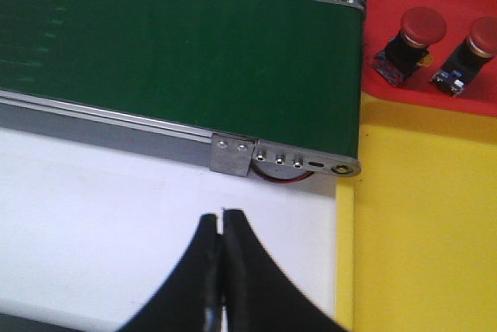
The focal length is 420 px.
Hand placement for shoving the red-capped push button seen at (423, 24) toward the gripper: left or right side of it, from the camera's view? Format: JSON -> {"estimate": "right"}
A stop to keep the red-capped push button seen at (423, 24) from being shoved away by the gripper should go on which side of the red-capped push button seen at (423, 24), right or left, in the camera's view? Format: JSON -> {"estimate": "right"}
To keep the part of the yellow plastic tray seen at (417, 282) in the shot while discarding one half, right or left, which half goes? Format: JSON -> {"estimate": "left"}
